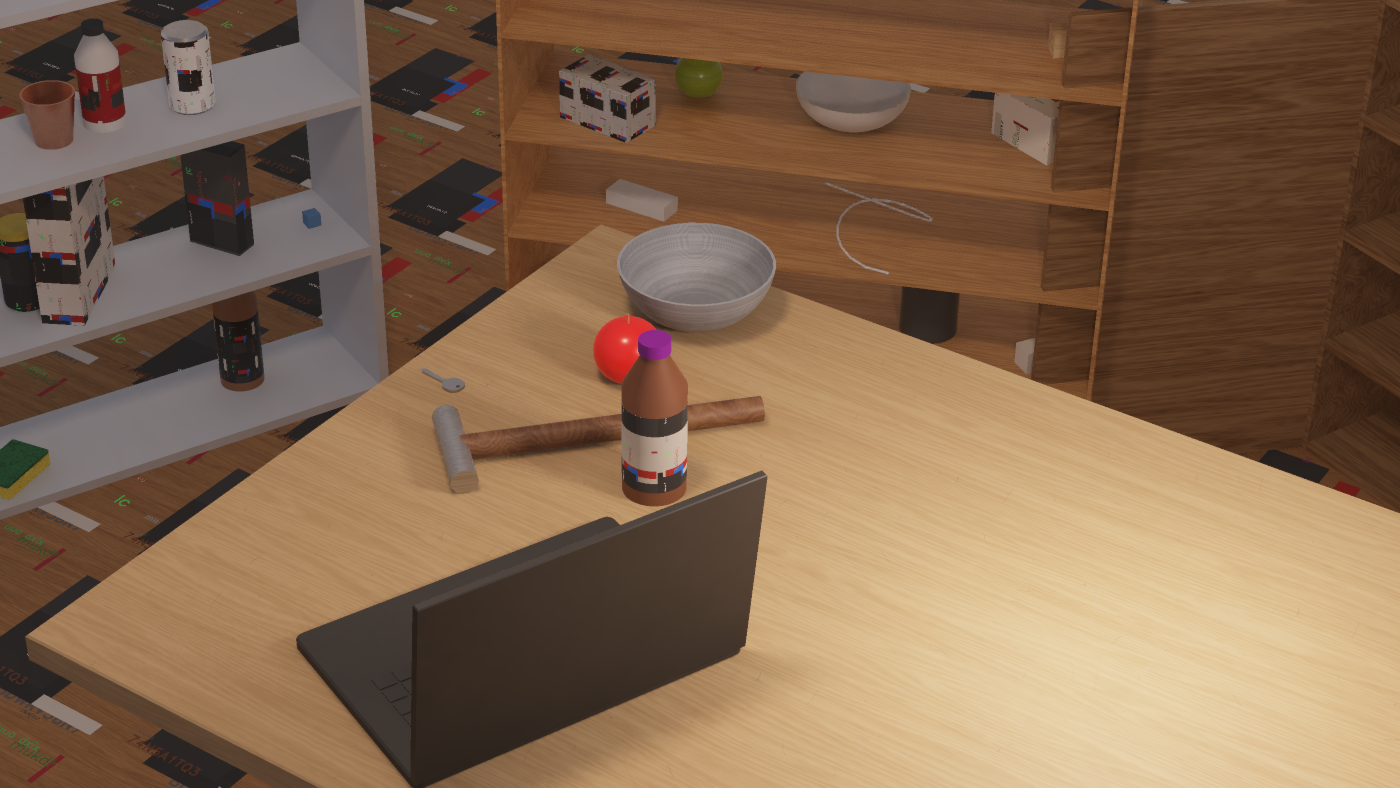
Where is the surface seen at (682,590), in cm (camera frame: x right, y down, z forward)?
(-1.4, 16.1, 212.4)

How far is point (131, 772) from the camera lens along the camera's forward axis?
3.35 m

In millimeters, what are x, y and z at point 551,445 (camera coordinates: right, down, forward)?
(-141, 49, 2461)

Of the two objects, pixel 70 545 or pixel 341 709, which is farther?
pixel 70 545

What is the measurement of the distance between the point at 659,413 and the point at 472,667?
1.305ft

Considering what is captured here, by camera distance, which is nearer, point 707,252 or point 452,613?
point 452,613

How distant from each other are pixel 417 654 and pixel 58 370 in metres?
2.29

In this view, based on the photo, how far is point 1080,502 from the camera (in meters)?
2.42

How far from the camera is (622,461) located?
2400 millimetres

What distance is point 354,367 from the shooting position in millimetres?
4099

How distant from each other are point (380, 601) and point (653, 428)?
0.956 feet

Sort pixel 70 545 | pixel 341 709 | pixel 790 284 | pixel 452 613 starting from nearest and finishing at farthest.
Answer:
pixel 452 613, pixel 341 709, pixel 70 545, pixel 790 284

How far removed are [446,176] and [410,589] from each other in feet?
7.92

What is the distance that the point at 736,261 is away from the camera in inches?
106.41

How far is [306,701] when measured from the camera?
2171mm

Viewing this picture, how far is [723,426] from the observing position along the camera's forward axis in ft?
8.21

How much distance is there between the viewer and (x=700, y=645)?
218.6 cm
